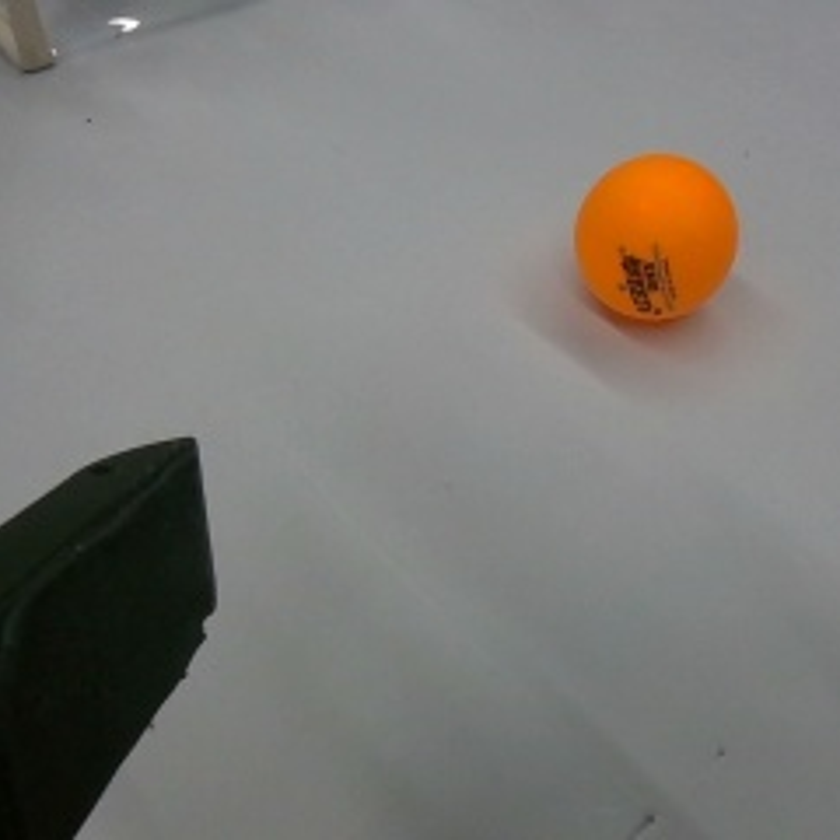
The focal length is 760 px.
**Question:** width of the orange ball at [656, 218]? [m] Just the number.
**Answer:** 0.038

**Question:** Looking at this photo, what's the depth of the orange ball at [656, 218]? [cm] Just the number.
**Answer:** 17.3

